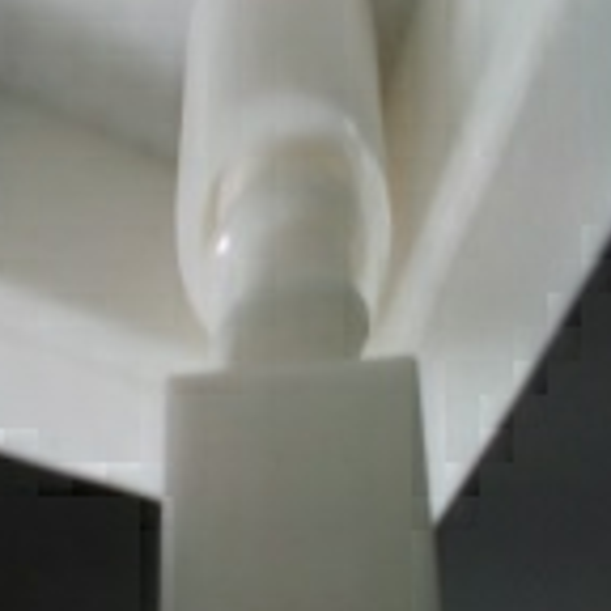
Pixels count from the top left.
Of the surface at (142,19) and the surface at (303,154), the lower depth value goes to the surface at (303,154).
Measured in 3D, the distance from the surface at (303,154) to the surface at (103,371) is 48 millimeters.
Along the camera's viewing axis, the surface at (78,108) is 123 millimeters out.
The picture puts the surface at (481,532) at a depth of 198 millimeters.
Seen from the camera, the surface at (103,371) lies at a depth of 118 millimeters.
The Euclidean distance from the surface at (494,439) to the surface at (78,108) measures 115 millimeters.
